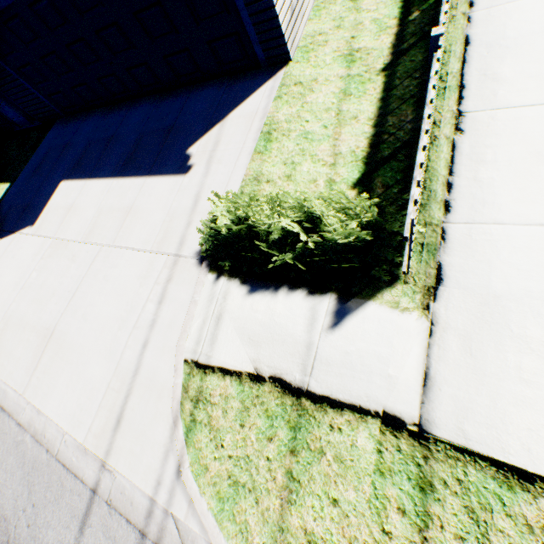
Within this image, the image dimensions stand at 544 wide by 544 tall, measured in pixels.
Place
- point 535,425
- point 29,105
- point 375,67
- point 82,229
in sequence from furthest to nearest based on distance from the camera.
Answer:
1. point 29,105
2. point 82,229
3. point 375,67
4. point 535,425

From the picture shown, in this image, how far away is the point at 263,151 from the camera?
528 centimetres

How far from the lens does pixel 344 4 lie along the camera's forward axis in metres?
6.16

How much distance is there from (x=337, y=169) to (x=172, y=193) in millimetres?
3549

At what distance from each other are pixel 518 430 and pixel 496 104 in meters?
3.98

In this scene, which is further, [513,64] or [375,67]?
[375,67]

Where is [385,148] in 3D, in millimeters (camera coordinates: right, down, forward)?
(1757, -1915, 4211)

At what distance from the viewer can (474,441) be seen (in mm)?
2469

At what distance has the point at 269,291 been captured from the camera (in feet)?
12.8

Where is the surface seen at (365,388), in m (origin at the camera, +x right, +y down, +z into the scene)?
(1.02, 1.27, 2.96)

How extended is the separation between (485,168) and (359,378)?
3.02 meters

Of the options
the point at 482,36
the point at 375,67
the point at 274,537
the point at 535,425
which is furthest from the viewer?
the point at 375,67

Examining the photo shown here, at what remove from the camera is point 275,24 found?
216 inches

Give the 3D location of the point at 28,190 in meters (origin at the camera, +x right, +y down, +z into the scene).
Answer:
(-8.09, -2.70, 9.03)

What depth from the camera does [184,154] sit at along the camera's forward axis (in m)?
6.29

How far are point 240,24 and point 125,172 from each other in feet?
14.1

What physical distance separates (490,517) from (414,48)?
21.4ft

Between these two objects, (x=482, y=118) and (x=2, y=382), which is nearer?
(x=482, y=118)

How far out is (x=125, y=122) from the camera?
26.8ft

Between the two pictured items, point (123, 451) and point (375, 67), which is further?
point (375, 67)

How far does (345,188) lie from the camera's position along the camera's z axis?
13.8 ft

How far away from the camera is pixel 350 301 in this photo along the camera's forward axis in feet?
11.1

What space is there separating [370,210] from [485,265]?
1.38 meters
